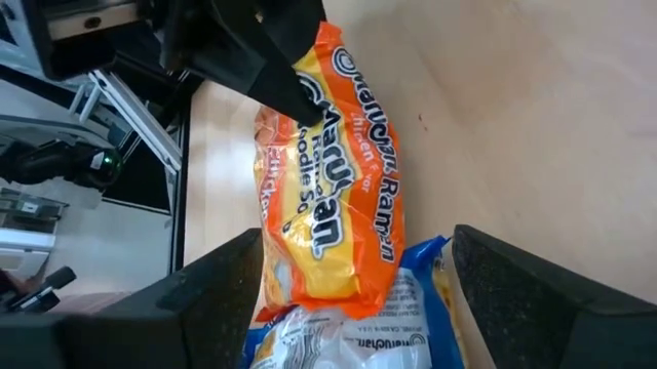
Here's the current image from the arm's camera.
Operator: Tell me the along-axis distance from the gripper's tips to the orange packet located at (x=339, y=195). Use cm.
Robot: 2.9 cm
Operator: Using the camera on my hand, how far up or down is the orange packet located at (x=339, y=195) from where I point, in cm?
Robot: up: 0.4 cm
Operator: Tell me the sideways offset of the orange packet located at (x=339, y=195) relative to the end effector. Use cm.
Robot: left: 0.6 cm
